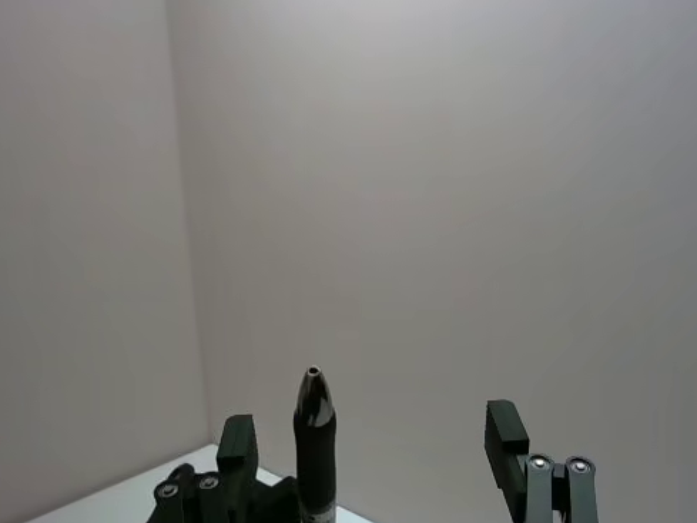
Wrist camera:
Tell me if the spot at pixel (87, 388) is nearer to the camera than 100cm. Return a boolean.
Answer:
true
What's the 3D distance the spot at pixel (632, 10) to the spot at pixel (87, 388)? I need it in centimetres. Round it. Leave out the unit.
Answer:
84
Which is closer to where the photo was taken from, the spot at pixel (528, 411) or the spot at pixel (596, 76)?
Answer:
spot at pixel (596, 76)
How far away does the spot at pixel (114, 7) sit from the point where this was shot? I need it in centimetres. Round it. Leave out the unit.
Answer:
82
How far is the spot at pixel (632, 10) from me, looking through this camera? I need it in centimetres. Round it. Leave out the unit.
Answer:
45
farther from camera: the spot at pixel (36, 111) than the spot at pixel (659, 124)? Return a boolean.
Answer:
true
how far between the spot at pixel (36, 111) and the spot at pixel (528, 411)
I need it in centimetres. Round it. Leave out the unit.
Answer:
72
